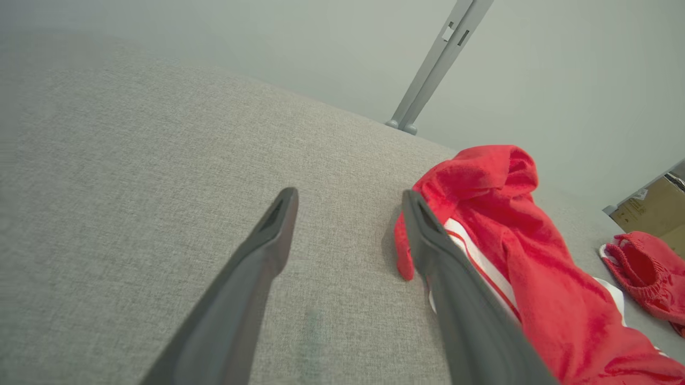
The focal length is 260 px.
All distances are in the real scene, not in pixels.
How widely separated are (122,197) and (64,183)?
0.037m

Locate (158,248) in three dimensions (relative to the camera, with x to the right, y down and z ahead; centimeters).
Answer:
(-10.9, 3.8, 15.2)

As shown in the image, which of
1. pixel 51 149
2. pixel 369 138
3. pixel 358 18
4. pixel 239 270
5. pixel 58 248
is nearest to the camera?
pixel 239 270

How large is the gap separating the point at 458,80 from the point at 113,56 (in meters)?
0.646

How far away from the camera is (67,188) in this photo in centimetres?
15.5

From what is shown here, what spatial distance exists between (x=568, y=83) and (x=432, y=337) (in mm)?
757

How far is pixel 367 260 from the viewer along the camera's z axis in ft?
0.648

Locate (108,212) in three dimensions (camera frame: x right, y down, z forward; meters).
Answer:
(-0.142, 0.017, 0.154)

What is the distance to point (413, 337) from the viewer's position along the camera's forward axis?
171mm

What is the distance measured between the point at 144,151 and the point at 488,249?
0.286m

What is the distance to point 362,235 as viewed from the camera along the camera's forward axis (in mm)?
211

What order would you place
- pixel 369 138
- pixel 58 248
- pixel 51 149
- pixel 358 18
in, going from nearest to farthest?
1. pixel 58 248
2. pixel 51 149
3. pixel 369 138
4. pixel 358 18

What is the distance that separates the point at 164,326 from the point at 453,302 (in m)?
0.143

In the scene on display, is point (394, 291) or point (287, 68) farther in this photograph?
point (287, 68)

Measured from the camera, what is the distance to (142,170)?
0.182m

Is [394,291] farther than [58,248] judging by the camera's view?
Yes

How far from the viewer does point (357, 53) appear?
1.858 feet

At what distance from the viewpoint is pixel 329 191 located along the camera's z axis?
232 millimetres

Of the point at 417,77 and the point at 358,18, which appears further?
the point at 417,77

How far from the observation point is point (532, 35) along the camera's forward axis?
0.547m

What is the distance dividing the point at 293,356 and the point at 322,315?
1.10 inches

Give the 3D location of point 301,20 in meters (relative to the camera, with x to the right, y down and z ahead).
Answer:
(-0.080, -0.332, 0.518)

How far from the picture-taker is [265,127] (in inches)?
10.38
